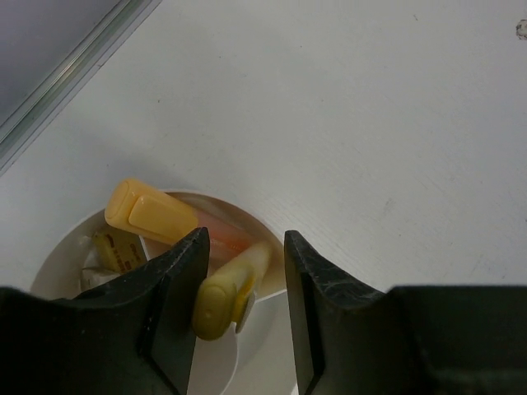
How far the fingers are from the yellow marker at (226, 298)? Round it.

Distance is 0.04 m.

